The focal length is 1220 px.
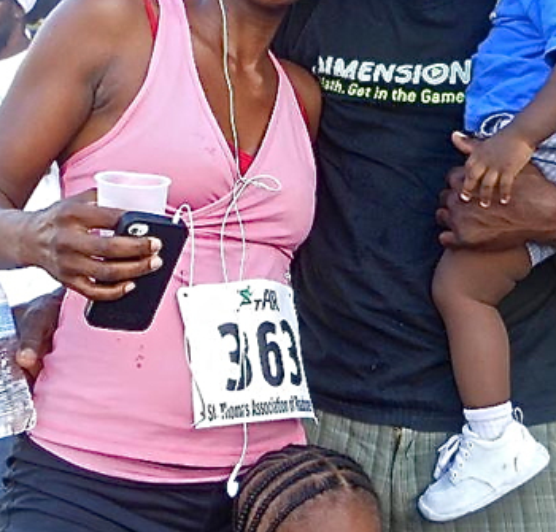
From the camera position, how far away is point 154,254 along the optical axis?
1678 millimetres

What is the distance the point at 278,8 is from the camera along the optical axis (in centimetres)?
206

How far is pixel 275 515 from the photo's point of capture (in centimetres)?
192

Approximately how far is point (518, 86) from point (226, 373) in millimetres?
724

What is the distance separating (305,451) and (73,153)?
2.02 feet

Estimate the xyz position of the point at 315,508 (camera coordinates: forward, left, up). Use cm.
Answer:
(195, -6, -38)

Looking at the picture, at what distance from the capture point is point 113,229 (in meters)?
1.67

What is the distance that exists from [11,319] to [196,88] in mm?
501

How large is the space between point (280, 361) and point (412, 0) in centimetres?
68

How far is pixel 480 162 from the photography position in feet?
6.58

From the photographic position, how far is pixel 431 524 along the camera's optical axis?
2110 millimetres

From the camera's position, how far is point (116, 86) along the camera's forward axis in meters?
1.91

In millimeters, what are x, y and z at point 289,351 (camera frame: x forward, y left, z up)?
(2052, -20, -143)

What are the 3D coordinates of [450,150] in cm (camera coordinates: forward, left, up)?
(216, -31, 21)

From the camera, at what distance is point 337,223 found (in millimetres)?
2166

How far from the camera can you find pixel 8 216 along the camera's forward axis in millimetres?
1833

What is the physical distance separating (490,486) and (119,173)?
2.58 feet

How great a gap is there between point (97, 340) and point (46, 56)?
447 millimetres
